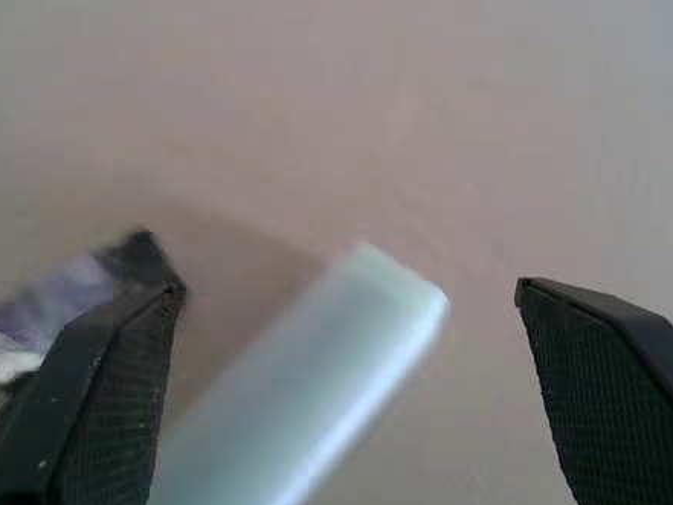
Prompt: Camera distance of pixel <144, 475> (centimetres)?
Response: 8.0

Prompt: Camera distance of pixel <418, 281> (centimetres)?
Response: 13.4

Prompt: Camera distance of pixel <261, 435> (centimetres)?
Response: 11.3

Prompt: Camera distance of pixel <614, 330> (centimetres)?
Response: 7.6

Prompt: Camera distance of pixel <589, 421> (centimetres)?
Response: 8.0

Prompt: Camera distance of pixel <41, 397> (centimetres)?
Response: 6.2

